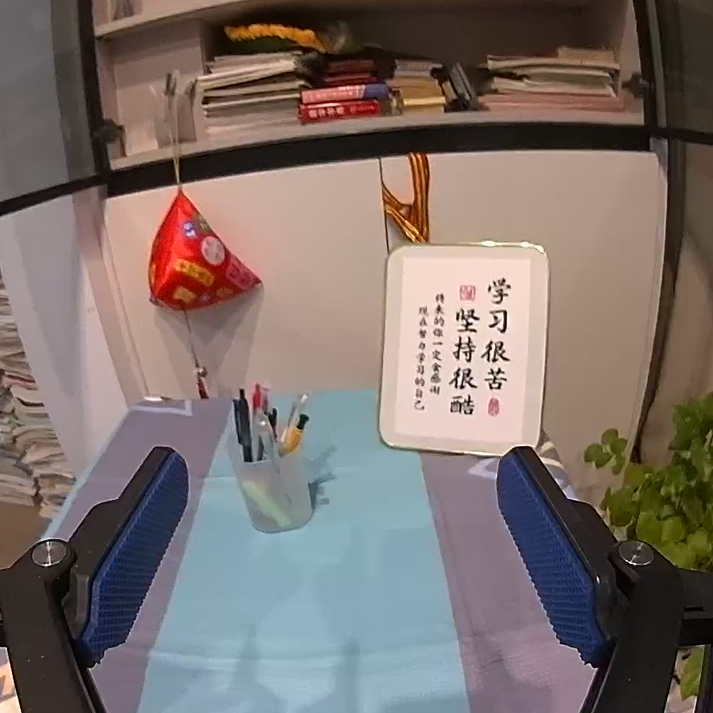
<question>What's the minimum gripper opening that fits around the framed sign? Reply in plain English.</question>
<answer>Somewhere near 192 millimetres.</answer>
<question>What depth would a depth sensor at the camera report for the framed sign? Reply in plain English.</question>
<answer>Estimated at 550 millimetres.</answer>
